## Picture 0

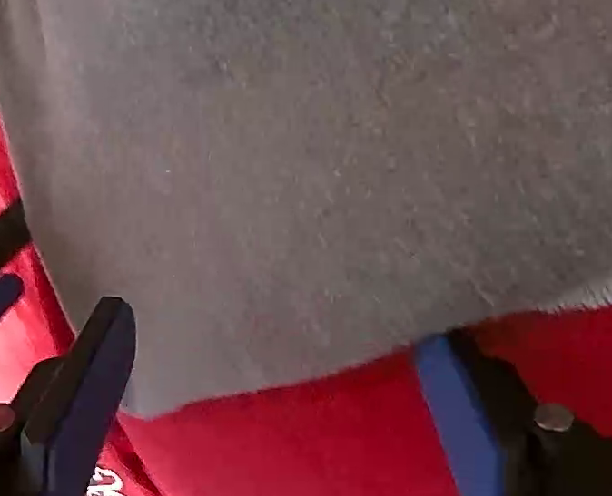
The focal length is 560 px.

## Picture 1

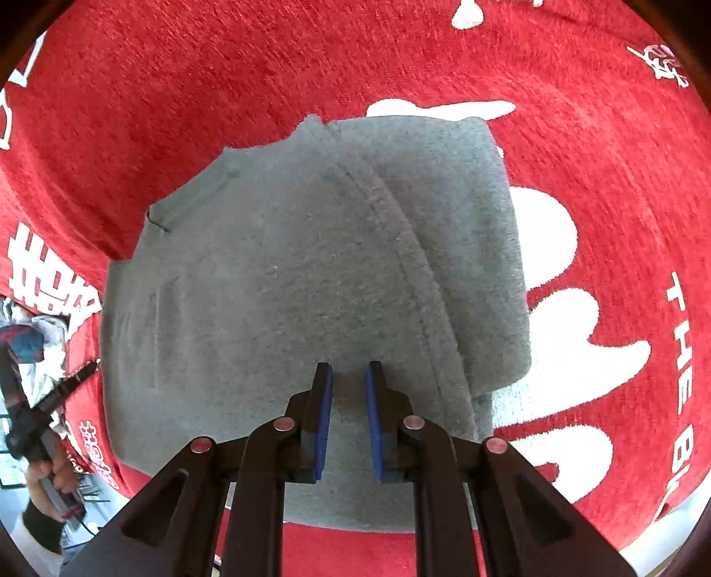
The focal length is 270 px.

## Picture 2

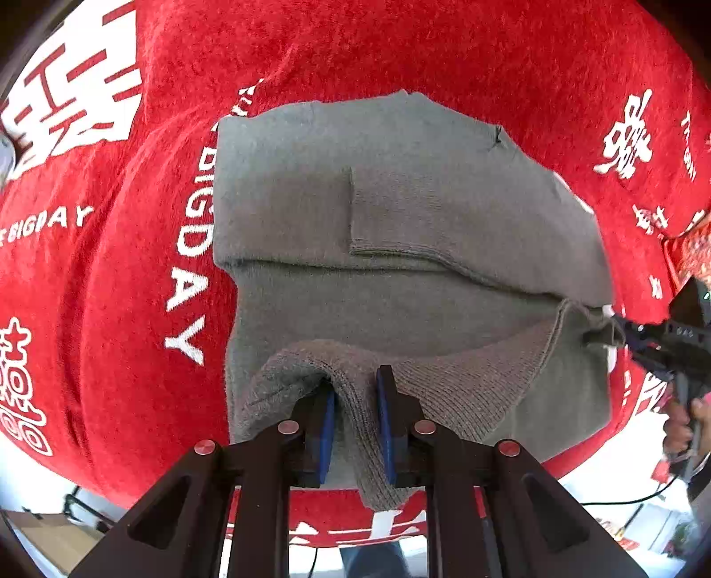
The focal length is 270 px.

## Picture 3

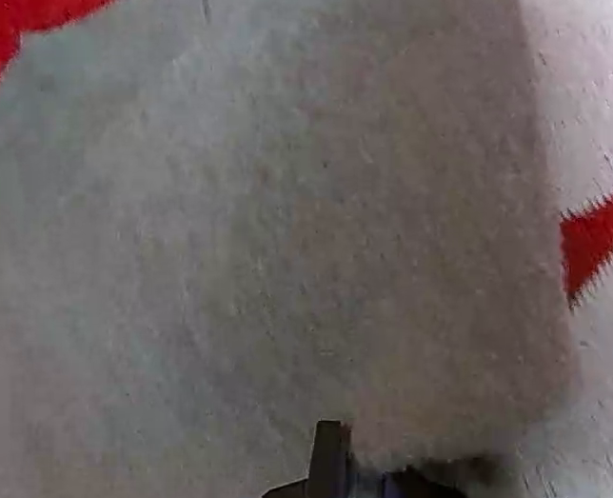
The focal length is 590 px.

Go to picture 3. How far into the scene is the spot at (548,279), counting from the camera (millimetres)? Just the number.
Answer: 109
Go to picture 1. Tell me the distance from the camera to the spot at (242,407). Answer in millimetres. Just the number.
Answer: 139
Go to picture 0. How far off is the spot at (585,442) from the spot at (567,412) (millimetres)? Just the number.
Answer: 7
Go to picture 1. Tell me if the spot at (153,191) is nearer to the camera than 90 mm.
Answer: Nope
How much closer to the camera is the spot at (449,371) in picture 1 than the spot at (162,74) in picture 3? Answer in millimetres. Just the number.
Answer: 72
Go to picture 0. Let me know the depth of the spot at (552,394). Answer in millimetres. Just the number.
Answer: 114
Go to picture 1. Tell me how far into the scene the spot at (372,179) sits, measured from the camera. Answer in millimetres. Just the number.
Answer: 142
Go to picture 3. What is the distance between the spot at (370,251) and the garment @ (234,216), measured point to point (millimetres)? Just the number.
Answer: 43
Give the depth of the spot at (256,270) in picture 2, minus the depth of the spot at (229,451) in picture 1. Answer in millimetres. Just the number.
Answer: 117
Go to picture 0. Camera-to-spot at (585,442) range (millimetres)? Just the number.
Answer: 75
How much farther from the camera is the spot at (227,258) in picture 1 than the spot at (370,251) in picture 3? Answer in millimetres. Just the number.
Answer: 45
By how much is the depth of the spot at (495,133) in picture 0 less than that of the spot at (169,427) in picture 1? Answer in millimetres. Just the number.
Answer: 63
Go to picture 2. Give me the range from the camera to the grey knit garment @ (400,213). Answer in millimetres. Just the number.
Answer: 218
